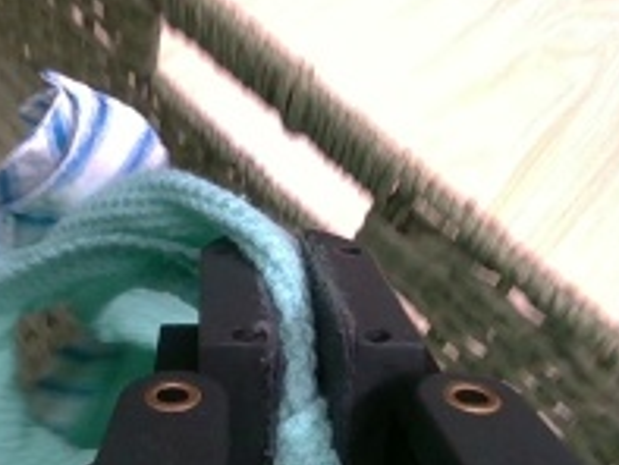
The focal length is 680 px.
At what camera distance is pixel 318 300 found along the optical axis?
0.095 metres

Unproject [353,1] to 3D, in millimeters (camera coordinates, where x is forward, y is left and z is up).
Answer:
(354, -21, 117)

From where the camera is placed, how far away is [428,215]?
15.7 centimetres

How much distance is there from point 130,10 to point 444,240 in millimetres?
111

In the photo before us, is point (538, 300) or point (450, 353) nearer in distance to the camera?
point (538, 300)

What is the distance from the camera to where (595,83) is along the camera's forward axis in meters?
0.363

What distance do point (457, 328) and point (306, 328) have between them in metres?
0.089

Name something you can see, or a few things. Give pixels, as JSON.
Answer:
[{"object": "blue-and-white striped cloth", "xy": [73, 152]}]

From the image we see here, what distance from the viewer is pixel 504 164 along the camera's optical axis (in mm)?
322

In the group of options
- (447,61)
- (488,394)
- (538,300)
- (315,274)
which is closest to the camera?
(488,394)

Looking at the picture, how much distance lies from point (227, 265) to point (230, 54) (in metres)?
0.086

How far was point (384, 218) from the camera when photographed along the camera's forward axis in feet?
0.552

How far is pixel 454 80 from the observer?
342 mm

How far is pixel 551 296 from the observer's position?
150 mm

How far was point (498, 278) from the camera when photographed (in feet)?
0.510

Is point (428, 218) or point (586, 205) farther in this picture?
point (586, 205)

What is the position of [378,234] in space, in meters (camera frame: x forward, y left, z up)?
(0.172, -0.016, 0.000)

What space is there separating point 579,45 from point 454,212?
264 mm
